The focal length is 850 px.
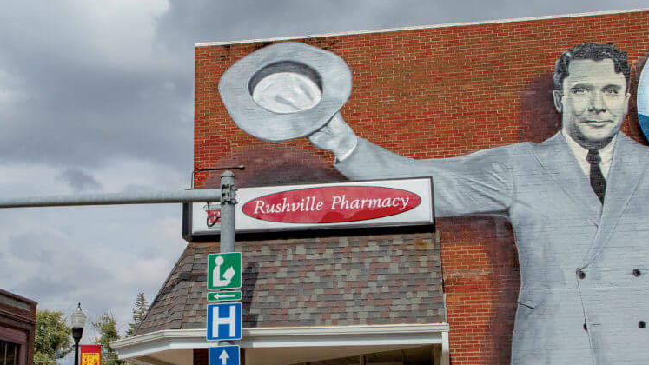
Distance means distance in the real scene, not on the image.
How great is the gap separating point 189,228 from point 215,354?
439 centimetres

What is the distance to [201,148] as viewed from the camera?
693 inches

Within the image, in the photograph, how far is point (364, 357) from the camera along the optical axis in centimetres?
1690

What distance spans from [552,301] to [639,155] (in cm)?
329

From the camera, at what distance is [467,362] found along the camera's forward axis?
15.3 m

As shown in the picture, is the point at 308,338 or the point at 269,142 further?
the point at 269,142

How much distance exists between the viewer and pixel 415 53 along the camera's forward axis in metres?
17.4

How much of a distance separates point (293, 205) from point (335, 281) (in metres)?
1.99

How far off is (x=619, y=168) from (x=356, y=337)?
5.92 metres

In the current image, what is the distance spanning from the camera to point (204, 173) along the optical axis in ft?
56.8

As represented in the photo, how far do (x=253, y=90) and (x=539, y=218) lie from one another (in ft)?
20.5

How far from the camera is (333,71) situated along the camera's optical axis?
57.7ft

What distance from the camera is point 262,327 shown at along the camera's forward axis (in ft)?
47.9

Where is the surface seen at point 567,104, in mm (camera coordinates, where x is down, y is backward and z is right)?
(-1460, -16592, 4602)

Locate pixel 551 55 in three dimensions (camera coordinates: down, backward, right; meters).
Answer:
(-2.45, -16.99, 4.38)

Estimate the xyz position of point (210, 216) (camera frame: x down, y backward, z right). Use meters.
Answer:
(0.69, -16.87, -2.27)

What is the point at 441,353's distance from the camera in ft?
50.1

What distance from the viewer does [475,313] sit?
51.1 feet

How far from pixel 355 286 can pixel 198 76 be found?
5.90 m
